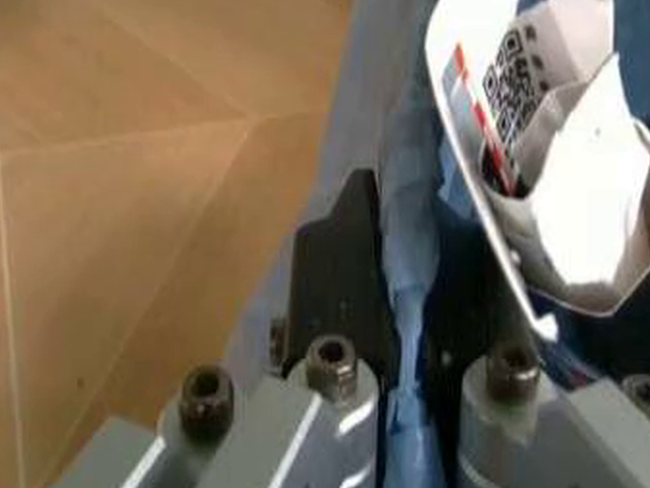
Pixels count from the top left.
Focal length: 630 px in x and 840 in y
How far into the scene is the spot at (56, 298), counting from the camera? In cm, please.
~43.5 centimetres.
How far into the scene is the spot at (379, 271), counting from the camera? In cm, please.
~10.3 centimetres.
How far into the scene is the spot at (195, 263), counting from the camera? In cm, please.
~47.3 centimetres.
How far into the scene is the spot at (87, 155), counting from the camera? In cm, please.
~48.3 centimetres.
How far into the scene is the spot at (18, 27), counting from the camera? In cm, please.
~51.2 centimetres.
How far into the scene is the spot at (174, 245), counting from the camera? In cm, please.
~47.3 centimetres.
